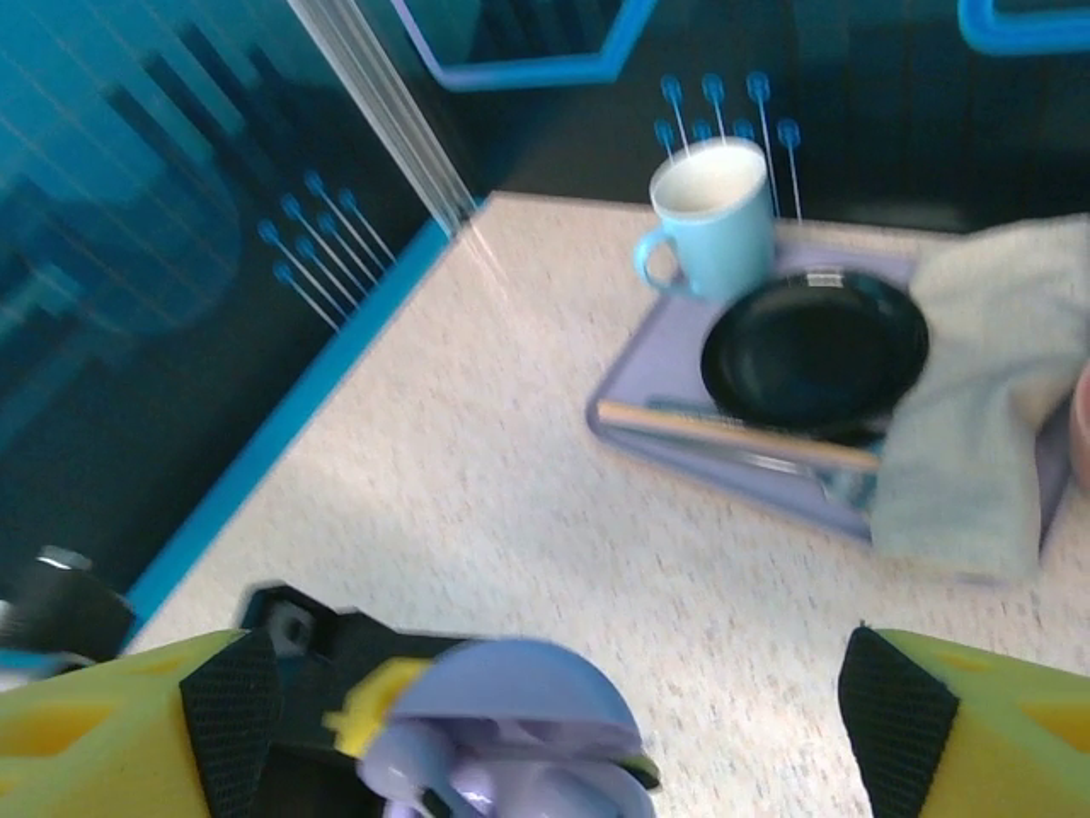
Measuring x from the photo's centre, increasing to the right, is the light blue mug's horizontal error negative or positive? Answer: positive
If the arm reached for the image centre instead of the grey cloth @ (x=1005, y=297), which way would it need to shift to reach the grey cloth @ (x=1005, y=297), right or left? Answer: right
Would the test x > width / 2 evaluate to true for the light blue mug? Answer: yes
